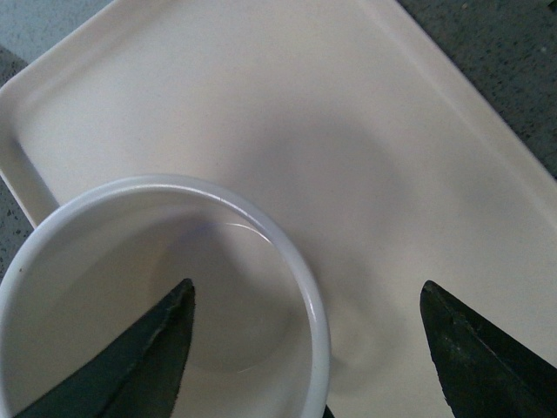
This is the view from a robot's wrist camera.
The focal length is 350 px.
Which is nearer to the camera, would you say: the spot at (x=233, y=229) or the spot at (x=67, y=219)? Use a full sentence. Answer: In this photo, of the spot at (x=233, y=229) and the spot at (x=67, y=219), the one closer to the camera is the spot at (x=67, y=219).
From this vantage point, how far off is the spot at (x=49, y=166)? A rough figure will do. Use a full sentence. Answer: By my estimate, the spot at (x=49, y=166) is 190 mm from the camera.
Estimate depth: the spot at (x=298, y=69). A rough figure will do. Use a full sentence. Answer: The range from the camera to the spot at (x=298, y=69) is 188 mm.
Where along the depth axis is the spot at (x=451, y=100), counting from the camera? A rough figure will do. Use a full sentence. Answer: From the lens, the spot at (x=451, y=100) is about 180 mm away.
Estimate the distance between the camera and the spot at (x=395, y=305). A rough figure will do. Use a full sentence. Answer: In camera coordinates, the spot at (x=395, y=305) has a depth of 172 mm.
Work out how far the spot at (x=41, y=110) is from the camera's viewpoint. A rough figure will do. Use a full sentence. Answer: The depth of the spot at (x=41, y=110) is 194 mm.
